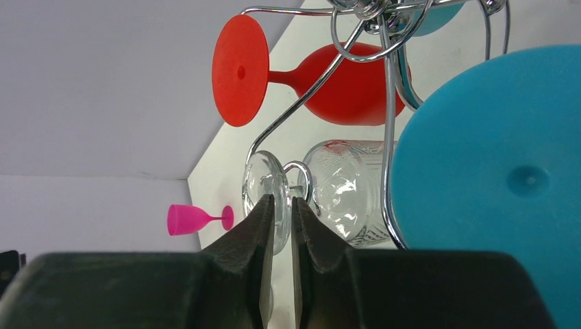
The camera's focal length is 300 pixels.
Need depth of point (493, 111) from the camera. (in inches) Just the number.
3
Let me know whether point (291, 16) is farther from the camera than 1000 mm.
No
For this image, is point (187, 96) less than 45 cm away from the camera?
No
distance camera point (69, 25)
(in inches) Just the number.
23
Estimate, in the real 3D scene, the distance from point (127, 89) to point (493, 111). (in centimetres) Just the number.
82
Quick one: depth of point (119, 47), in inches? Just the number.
25
